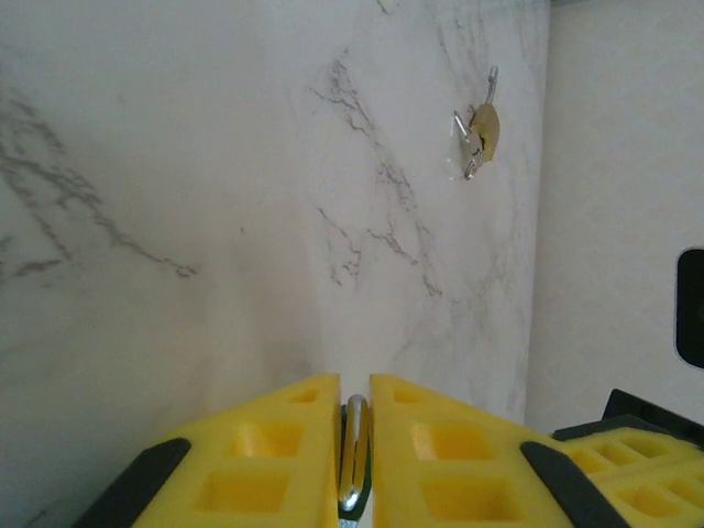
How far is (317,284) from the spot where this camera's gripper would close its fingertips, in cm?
2.9

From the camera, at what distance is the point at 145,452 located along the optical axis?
6.2cm

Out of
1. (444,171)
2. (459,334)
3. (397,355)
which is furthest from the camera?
(459,334)

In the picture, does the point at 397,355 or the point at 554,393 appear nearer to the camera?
the point at 397,355

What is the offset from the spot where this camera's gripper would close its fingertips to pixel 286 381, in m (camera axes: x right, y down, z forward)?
(-0.016, -0.002, 0.004)

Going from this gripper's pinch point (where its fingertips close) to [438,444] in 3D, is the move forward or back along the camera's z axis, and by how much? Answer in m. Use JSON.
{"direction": "back", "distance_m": 0.022}

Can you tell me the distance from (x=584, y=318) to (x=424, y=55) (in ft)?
1.836

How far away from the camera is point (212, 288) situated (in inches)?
3.06

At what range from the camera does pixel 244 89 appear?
0.082m

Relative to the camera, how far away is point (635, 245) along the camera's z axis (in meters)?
0.588

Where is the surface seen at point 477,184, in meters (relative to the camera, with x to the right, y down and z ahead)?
(0.077, -0.047, 0.260)

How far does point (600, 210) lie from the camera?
24.05 inches

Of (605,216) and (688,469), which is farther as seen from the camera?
(605,216)

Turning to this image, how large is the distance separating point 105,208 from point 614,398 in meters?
0.187

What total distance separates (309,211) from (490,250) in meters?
0.230

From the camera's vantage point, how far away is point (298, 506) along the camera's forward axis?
0.052 metres

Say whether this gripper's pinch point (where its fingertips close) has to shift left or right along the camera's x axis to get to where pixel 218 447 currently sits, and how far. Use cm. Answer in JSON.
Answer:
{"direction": "left", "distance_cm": 2.1}

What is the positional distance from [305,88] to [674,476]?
0.436 feet

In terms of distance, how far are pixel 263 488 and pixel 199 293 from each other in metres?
0.034

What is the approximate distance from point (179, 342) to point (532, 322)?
0.645 meters

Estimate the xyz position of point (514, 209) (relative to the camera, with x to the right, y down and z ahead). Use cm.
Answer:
(15.2, -4.9, 39.8)

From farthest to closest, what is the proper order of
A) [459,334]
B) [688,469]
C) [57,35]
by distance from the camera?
1. [459,334]
2. [688,469]
3. [57,35]

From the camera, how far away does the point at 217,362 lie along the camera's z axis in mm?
80

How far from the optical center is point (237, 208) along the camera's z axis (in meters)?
0.082

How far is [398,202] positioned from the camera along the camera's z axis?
153mm

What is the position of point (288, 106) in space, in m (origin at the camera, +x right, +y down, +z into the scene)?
(-0.014, -0.034, 0.095)

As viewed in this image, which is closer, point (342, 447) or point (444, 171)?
point (342, 447)
